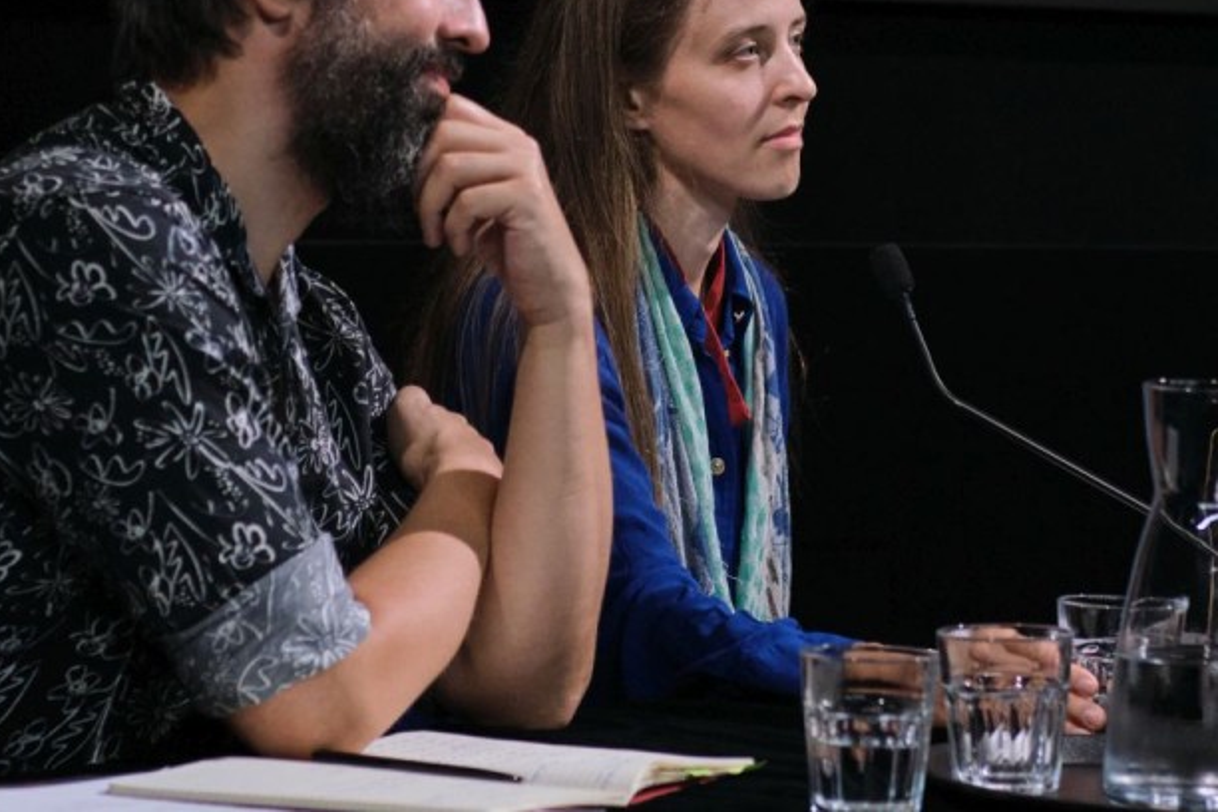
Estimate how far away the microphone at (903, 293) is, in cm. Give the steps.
Opposite edges: (878, 244), (1138, 513)
Physical size across the view: about 26.0 cm
Apparent size = sqrt((1138 - 878)^2 + (513 - 244)^2) = 374 px
Focal length: about 7840 px
Distance from the camera = focal length * physical size / apparent size = 7840 * 26.0 / 374 = 545.0 cm
